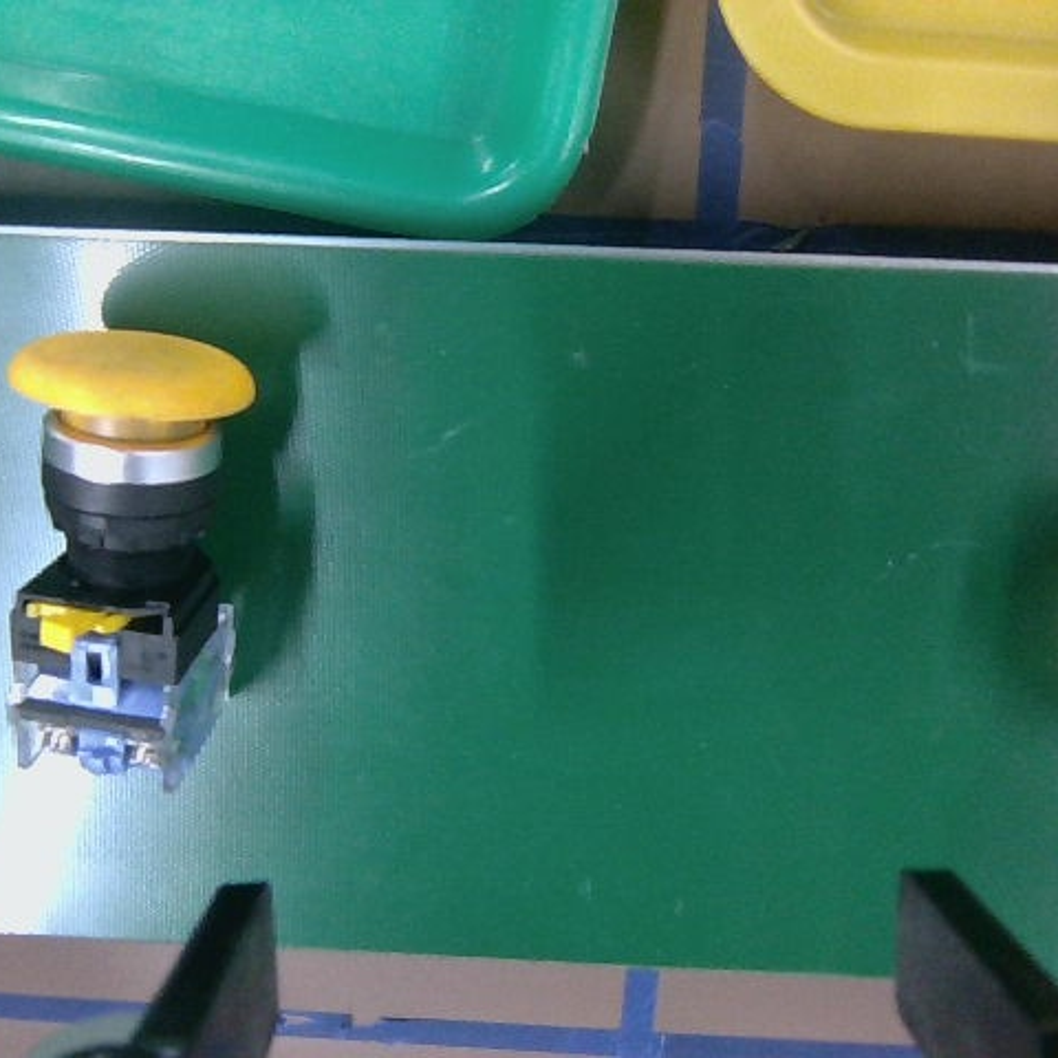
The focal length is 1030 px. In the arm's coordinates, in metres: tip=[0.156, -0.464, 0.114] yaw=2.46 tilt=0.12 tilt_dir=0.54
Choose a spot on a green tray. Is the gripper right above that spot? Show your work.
Green tray: pixel (413, 115)
Where the gripper would land: (571, 758)
Error right in the picture ≈ -0.034 m
Error up in the picture ≈ 0.134 m
Picture right, in the arm's axes = (cos(yaw), sin(yaw)) = (cos(2.46), sin(2.46)) = (-0.777, 0.630)
Picture up, in the arm's axes = (-sin(yaw), cos(yaw)) = (-0.630, -0.777)
Move = error right · picture right + error up · picture up = -0.034 · (-0.777, 0.630) + 0.134 · (-0.630, -0.777) = (-0.058, -0.126) m
Target = tip + move = (0.156, -0.464) + (-0.058, -0.126) = (0.098, -0.590) m
Distance to move = √((-0.058)² + (-0.126)²) = 0.139 m
Lined up (within 0.02 m)? 0.139 ≥ 0.02, so no
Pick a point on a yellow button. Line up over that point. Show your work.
Yellow button: pixel (148, 375)
Where the gripper would land: (571, 758)
Error right in the picture ≈ -0.068 m
Error up in the picture ≈ 0.081 m
Picture right, in the arm's axes = (cos(yaw), sin(yaw)) = (cos(2.46), sin(2.46)) = (-0.777, 0.630)
Picture up, in the arm's axes = (-sin(yaw), cos(yaw)) = (-0.630, -0.777)
Move = error right · picture right + error up · picture up = -0.068 · (-0.777, 0.630) + 0.081 · (-0.630, -0.777) = (0.002, -0.106) m
Target = tip + move = (0.156, -0.464) + (0.002, -0.106) = (0.158, -0.570) m
Distance to move = √(0.002² + (-0.106)²) = 0.106 m
Lined up before moving (within 0.02 m)? 0.106 ≥ 0.02, so no
